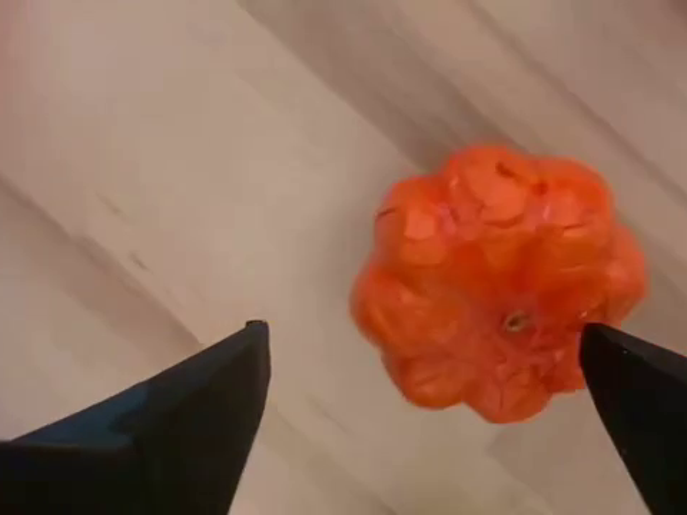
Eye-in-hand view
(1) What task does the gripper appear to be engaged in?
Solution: The gripper appears to be positioning itself to pick up the red-orange object.
(2) What planar nudge makes the fingers point straight at the ribbed orange-red tomato located at [500, 302]? Answer in a sentence.
Solution: The sideways and vertical offset from the gripper's axis to the ribbed orange-red tomato located at [500, 302] is 0.7 inches right and 0.3 inches up.
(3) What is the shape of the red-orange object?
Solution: It is roughly round, with bulging lobes around its edge.
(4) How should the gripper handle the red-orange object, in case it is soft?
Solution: Grip gently, without squeezing.
